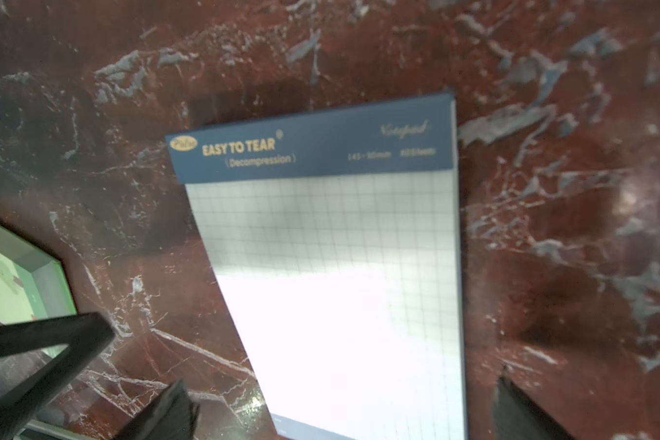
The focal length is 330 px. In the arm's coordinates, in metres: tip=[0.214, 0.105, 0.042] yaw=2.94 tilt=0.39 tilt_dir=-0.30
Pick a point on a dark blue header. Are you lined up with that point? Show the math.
Dark blue header: at (387, 137)
Where the gripper would land: (368, 332)
Offset right in the picture ≈ 0.003 m
Offset up in the picture ≈ 0.066 m
Picture right, in the arm's axes = (cos(yaw), sin(yaw)) = (cos(2.94), sin(2.94)) = (-0.980, 0.200)
Picture up, in the arm's axes = (-sin(yaw), cos(yaw)) = (-0.200, -0.980)
Move = offset right × picture right + offset up × picture up = 0.003 × (-0.980, 0.200) + 0.066 × (-0.200, -0.980) = (-0.016, -0.064) m
Target = tip + move = (0.214, 0.105) + (-0.016, -0.064) = (0.198, 0.041) m
Length of the move = √((-0.016)² + (-0.064)²) = 0.066 m
Lined up (within 0.02 m)? 0.066 ≥ 0.02, so no
